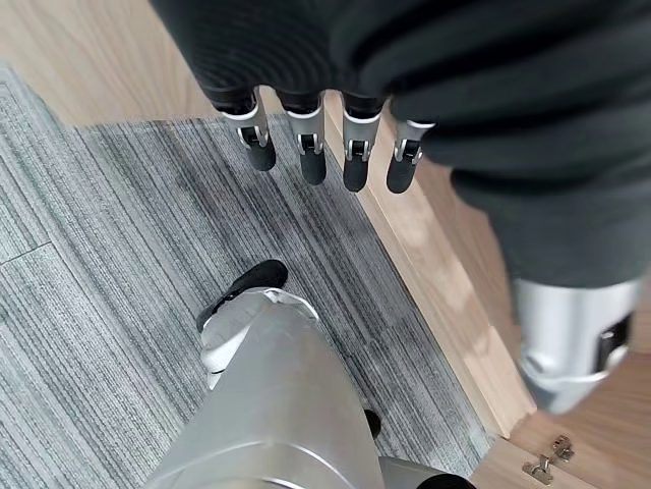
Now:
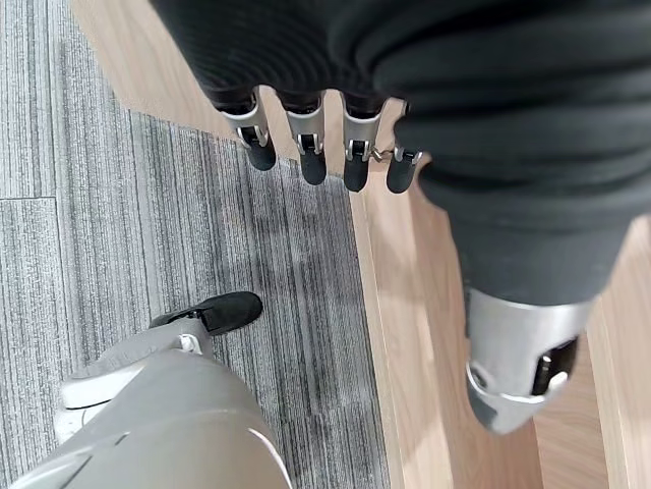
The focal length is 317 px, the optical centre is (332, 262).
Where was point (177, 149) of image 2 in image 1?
[140, 149]
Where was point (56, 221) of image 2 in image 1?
[64, 263]
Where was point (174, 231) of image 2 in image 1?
[176, 231]
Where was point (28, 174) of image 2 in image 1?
[15, 230]
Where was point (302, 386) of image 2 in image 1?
[349, 323]
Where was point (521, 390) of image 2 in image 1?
on the gripper
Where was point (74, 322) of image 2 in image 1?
[128, 345]
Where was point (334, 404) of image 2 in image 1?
[382, 327]
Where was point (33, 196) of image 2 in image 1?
[29, 248]
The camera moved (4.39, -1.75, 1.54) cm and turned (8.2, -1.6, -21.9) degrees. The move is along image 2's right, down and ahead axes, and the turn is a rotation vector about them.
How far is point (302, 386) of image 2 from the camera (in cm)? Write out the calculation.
In image 1: (349, 323)
Lens distortion: small
Corrected for the turn = (349, 323) rotated by (-8.2, 1.6, 21.9) degrees = (325, 374)
Parallax in x = 325 - 302 = 23 px
Pixels from centre = 325 - 332 = -7 px
Depth = (focal length · move right - pixels from centre · move ahead) / parallax = (317 · 4.39 - (-7) · 1.54) / 23 = (1391.63 - (-10.78)) / 23 = 1402.41 / 23 = 61.0 cm
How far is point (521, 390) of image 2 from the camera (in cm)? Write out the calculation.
In image 1: it moves with the camera, so can't triangulate
Estimated depth ≈ 7.7 cm
